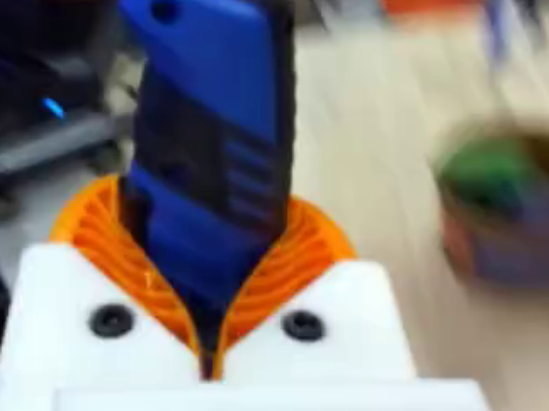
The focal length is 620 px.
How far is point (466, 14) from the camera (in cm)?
97.2
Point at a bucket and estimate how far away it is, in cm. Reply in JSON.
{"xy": [515, 242], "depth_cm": 48.0}
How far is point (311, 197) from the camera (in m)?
0.661
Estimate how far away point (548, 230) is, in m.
0.471
